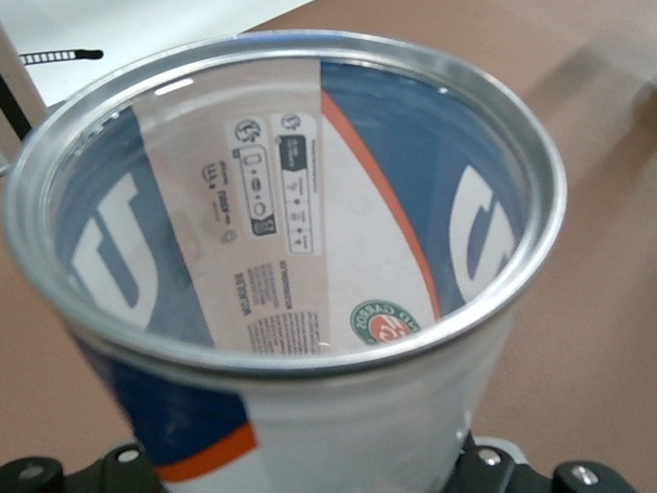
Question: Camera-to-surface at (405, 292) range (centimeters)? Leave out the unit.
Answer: 15.9

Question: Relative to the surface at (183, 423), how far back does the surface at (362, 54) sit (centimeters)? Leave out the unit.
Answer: 5.2

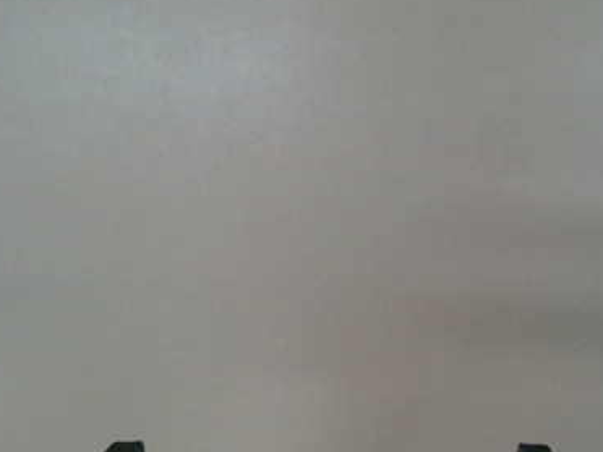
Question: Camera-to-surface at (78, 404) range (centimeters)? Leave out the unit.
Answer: 67.5

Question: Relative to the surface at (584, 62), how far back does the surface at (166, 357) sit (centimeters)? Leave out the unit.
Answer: 10.2

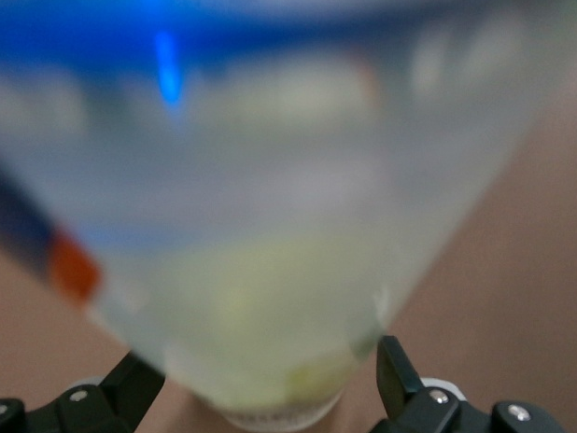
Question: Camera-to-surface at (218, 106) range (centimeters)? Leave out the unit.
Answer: 27.8

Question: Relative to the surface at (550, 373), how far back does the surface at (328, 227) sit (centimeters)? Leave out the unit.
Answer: 6.3

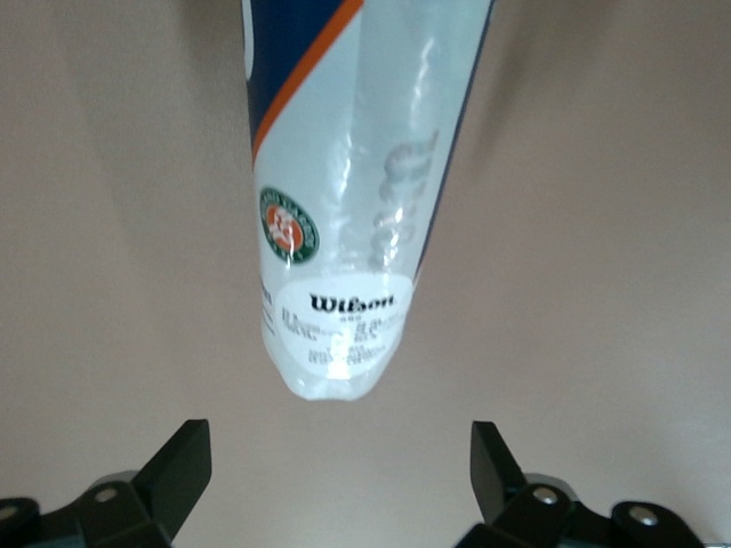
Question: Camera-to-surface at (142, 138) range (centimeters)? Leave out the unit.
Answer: 19.5

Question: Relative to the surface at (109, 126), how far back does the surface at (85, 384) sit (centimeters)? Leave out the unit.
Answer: 13.9

